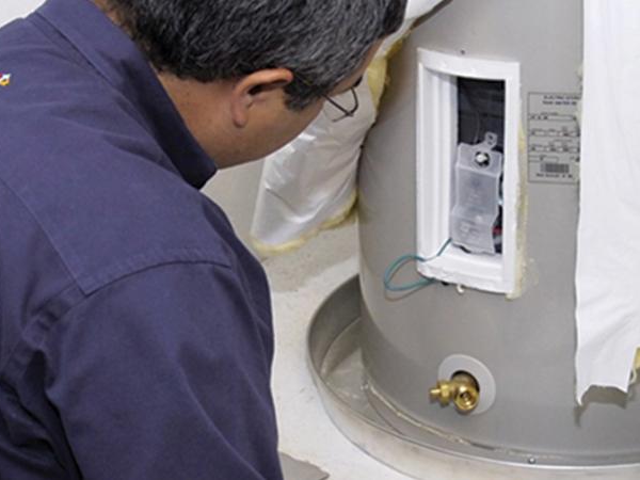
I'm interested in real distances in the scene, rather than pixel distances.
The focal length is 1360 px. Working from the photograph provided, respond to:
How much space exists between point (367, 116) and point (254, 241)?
306 millimetres

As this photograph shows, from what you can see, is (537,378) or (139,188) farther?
(537,378)

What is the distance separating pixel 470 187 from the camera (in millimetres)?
1404

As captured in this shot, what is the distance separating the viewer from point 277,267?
1.98m

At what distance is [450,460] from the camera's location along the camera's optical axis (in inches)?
57.6

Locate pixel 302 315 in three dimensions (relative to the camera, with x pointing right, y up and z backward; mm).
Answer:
(-24, -102, -1844)

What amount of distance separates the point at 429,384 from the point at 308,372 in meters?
0.23

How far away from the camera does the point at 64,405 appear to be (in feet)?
2.61

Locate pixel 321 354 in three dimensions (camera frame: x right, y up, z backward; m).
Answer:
(0.00, -0.15, -1.78)

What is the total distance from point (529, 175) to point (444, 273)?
6.3 inches

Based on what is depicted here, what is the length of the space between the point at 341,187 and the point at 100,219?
78cm

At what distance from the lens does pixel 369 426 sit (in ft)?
5.00

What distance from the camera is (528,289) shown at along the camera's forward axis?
4.58 feet

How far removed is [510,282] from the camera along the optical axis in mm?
1395

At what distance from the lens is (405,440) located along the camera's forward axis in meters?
1.48

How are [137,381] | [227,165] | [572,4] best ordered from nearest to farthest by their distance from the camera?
[137,381]
[227,165]
[572,4]

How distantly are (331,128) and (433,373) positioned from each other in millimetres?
305

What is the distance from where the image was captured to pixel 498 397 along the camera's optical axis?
1.47 m

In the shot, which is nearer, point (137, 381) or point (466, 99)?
point (137, 381)

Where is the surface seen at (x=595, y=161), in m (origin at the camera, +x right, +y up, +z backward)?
(0.25, 0.07, -1.25)

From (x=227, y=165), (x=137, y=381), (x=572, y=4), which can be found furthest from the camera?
(x=572, y=4)

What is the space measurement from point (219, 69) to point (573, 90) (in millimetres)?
487

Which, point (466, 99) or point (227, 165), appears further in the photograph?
point (466, 99)
